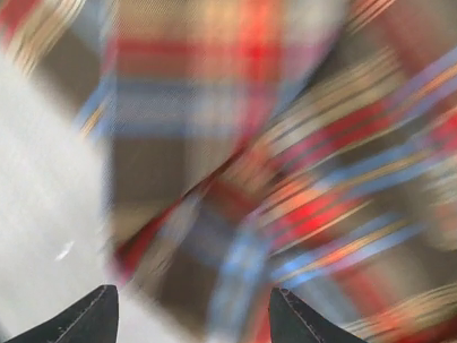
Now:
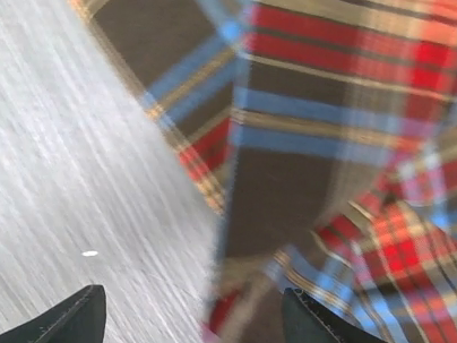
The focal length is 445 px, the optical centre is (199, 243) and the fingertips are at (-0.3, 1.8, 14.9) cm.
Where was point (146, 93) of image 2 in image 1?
[75, 118]
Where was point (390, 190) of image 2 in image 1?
[271, 163]
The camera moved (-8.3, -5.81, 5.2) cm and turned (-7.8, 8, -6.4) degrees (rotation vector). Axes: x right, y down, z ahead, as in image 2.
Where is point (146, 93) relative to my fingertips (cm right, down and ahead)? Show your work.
Same point in image 1: (75, 118)
Lens distortion: small
Without the rotation = (75, 118) rotated by (7.8, -8, 6.4) degrees = (16, 23)
Parallax in x = 16 - 146 = -130 px
Pixels from centre = 16 - 199 = -183 px
Depth = (focal length · move right - pixels from centre · move ahead) / parallax = (445 · (-8.3) - (-183) · 5.2) / (-130) = (-3693.5 - (-951.6)) / (-130) = -2741.9 / (-130) = 21.1 cm
Right of the camera = (x - centre x) · depth / focal length = (146 - 199) · 21.1 / 445 = -2.5 cm
Down from the camera = (y - centre y) · depth / focal length = (93 - 243) · 21.1 / 445 = -7.1 cm
Offset = (right, down, depth) - fingertips = (-2.5, -7.1, 21.1) - (-0.3, 1.8, 14.9) = (-2.2, -8.9, 6.2) cm
Between the fingers? no
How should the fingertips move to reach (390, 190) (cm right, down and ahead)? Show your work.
Same point in image 1: (271, 163)
Lens distortion: small
Without the rotation = (271, 163) rotated by (7.8, -8, 6.4) degrees = (222, 106)
Parallax in x = 222 - 390 = -168 px
Pixels from centre = 222 - 199 = 23 px
Depth = (focal length · move right - pixels from centre · move ahead) / parallax = (445 · (-8.3) - 23 · 5.2) / (-168) = (-3693.5 - 119.6) / (-168) = -3813.1 / (-168) = 22.7 cm
Right of the camera = (x - centre x) · depth / focal length = (390 - 199) · 22.7 / 445 = 9.7 cm
Down from the camera = (y - centre y) · depth / focal length = (190 - 243) · 22.7 / 445 = -2.7 cm
Offset = (right, down, depth) - fingertips = (9.7, -2.7, 22.7) - (-0.3, 1.8, 14.9) = (10.0, -4.5, 7.8) cm
Between the fingers? no
